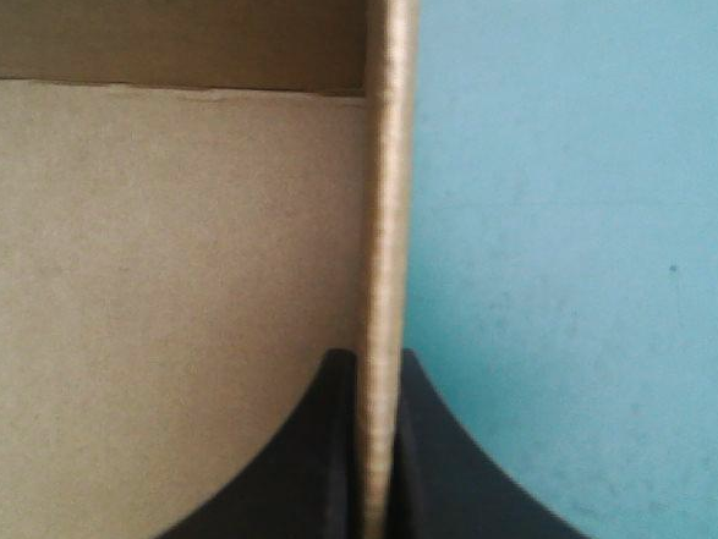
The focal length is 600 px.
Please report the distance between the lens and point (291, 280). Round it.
Approximately 0.16 meters.
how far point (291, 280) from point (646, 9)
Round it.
Approximately 0.12 meters.
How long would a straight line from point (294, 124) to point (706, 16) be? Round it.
Approximately 0.11 meters.
